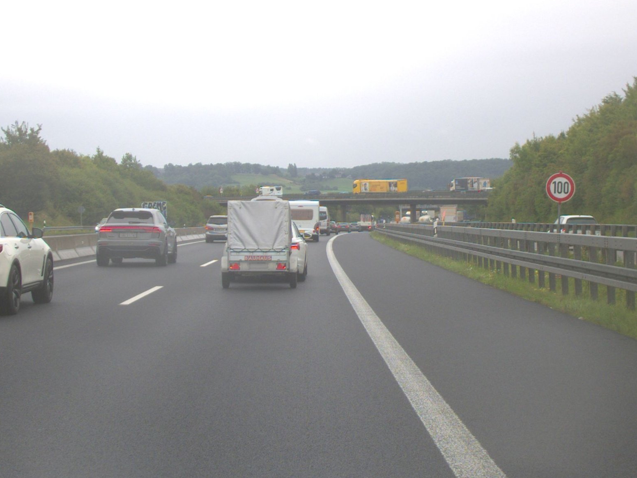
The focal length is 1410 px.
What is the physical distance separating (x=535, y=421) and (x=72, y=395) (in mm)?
3995

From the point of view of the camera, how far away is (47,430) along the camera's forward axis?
9.84m

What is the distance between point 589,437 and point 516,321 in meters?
10.5

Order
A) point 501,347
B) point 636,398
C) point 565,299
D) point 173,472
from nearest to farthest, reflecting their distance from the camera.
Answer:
point 173,472, point 636,398, point 501,347, point 565,299

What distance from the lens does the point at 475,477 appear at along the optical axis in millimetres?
8182

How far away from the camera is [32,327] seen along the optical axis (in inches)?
731

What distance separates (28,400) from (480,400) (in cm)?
367

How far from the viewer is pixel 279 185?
91.5ft

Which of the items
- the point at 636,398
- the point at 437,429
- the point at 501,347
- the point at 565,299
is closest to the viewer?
the point at 437,429

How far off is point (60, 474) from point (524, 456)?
2906 millimetres

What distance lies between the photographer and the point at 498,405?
11277mm

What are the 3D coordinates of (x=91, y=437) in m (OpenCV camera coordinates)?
(-1.54, 1.33, 9.50)

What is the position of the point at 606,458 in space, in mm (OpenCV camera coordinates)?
(1804, 1365, 8871)

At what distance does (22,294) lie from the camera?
67.3ft

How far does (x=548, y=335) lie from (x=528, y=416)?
23.8ft

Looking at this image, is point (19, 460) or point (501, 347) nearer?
point (19, 460)

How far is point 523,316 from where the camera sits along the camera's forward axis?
2100cm

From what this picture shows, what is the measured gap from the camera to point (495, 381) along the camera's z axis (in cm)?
1287

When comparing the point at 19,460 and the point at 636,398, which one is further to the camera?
the point at 636,398

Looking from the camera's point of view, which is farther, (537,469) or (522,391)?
(522,391)

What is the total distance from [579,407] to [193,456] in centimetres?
378

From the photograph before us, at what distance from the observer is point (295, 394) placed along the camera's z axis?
11811 millimetres

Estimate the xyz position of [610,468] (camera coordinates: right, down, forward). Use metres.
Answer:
(1.75, 1.37, 8.49)
